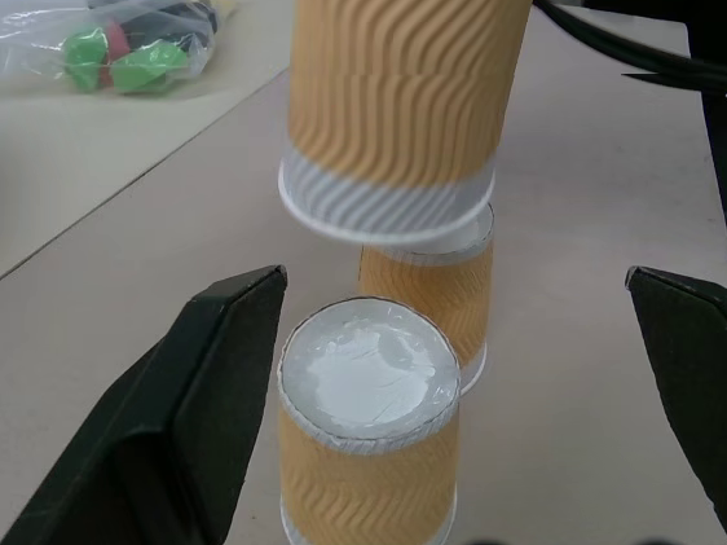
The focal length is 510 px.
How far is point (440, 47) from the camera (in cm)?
10.8
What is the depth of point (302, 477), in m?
0.14
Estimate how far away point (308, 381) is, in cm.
13.5
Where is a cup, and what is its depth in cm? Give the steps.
Position in the image: (369, 372)
Edges: (280, 427), (457, 427)
Size in pixels = 457 - 280 = 177 px
Real size ≈ 4.9 cm
Depth = focal length × real size / size in pixels = 510 × 4.9 / 177 = 14.1 cm
